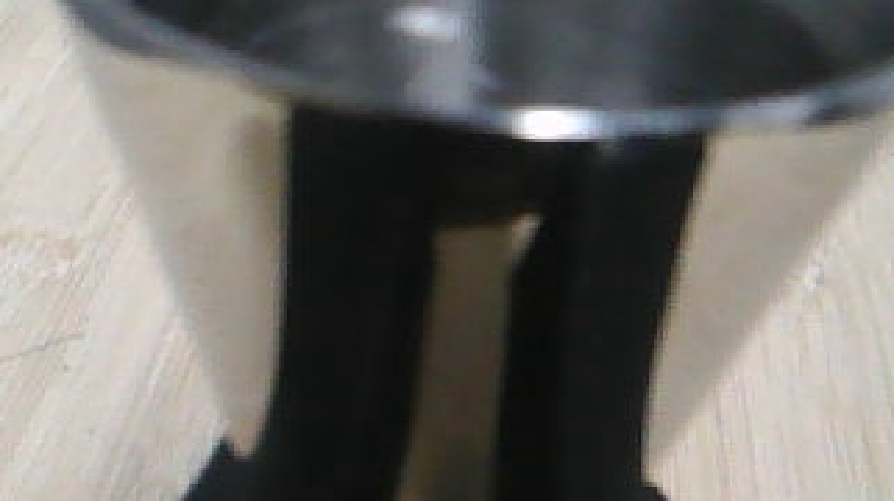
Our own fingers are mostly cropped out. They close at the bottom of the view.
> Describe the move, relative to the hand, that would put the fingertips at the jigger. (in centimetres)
The fingertips need to go 0.5 cm right, 4.2 cm up and 1.0 cm back.
